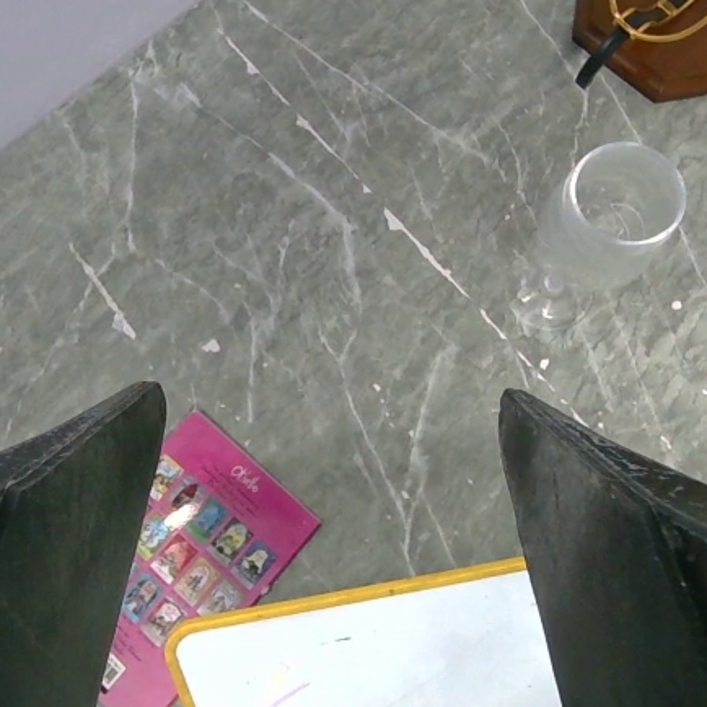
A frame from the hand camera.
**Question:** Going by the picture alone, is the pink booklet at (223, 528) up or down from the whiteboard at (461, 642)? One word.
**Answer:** up

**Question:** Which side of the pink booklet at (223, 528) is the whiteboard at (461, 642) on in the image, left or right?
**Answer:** right

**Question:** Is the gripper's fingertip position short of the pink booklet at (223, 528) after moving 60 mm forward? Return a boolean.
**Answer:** true

